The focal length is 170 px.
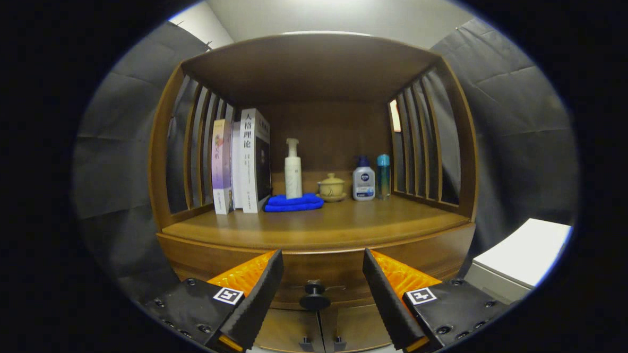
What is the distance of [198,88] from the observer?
0.979 feet

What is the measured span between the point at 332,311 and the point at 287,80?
1.855ft

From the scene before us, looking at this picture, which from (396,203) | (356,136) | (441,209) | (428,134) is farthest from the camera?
(356,136)

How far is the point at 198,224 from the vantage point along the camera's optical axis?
258 millimetres

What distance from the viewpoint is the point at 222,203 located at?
34.3cm

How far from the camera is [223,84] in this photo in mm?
349

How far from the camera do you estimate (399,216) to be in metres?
0.29

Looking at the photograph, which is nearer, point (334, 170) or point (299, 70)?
point (299, 70)

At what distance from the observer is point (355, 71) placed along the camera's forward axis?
0.34 metres

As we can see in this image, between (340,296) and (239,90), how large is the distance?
0.58 m

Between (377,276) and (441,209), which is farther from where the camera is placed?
(441,209)

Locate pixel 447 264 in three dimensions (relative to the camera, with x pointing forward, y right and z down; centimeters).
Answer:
(18.4, 21.6, 16.5)

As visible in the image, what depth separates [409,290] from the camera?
0.07 meters

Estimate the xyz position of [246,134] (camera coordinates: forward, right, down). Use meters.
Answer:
(0.360, -0.150, -0.107)

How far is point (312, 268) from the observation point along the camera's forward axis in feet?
0.61

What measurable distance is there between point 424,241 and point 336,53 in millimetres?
414

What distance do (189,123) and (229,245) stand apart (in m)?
0.31

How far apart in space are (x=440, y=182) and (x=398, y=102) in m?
0.31

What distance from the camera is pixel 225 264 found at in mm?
190

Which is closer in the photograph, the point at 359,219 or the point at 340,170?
the point at 359,219

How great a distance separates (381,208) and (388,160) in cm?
17.1

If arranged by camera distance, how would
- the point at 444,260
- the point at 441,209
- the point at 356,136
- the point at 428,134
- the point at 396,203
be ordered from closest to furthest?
the point at 444,260
the point at 441,209
the point at 428,134
the point at 396,203
the point at 356,136

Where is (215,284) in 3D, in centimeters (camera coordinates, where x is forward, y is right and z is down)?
(7.6, -6.6, 7.7)
